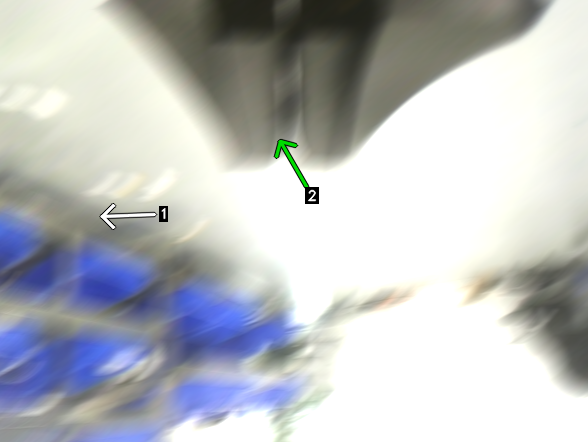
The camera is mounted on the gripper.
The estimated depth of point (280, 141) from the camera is 0.10 metres.
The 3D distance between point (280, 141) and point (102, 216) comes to 2.29 metres.
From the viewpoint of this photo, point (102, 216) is 2.18 metres away.
